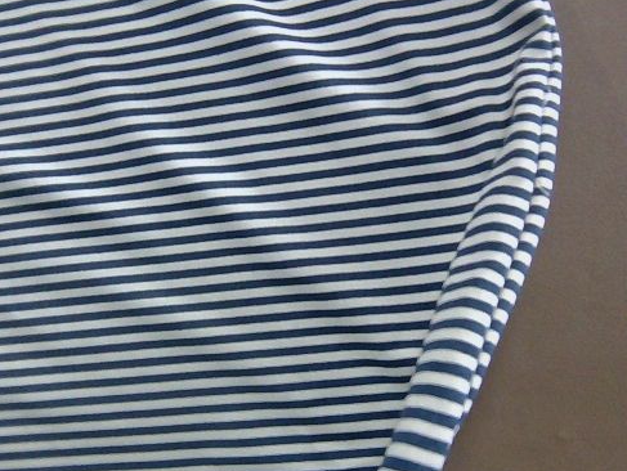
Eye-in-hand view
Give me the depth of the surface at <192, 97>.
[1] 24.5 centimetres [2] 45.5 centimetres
1
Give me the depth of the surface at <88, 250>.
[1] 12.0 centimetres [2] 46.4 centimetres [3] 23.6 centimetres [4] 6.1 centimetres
3
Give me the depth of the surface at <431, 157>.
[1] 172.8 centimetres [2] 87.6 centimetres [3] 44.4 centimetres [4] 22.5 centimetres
4
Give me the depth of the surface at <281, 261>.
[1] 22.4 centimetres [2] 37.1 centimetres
1
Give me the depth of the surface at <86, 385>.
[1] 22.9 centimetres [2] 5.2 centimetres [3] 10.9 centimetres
1
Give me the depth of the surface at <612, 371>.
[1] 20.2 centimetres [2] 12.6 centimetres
1
